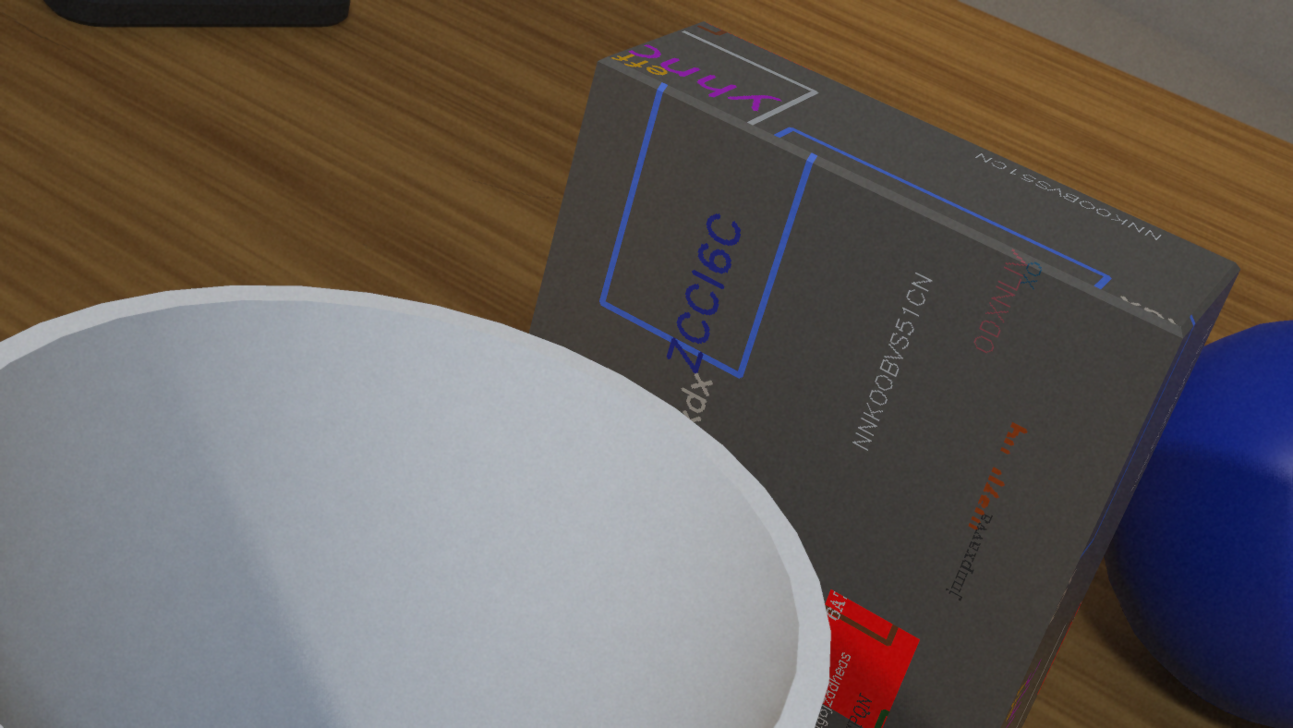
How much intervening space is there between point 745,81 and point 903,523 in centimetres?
6.0

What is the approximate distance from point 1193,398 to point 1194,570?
27 millimetres

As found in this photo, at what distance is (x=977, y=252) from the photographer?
20.7 cm

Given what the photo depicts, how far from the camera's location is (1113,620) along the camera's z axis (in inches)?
12.31

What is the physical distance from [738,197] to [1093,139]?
0.328 metres

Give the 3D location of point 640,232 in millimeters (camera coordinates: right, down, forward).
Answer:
(-1, -17, 230)

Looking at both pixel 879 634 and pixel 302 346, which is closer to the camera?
pixel 302 346

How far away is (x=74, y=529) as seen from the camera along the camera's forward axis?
0.182 metres

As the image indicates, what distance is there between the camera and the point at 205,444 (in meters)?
0.191

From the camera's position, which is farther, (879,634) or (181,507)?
(879,634)

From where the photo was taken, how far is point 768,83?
231 millimetres

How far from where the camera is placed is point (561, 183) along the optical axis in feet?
1.336

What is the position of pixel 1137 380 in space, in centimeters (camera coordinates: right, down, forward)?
(5.5, 0.2, 20.2)

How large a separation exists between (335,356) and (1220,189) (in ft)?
1.245

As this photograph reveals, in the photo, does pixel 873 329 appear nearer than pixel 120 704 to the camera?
No

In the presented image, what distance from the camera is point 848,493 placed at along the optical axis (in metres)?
0.227

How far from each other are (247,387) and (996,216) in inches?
3.50

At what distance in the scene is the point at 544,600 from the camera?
0.651ft

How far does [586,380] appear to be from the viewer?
0.191 metres

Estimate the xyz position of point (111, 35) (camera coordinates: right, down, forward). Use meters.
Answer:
(-0.124, -0.076, 0.414)
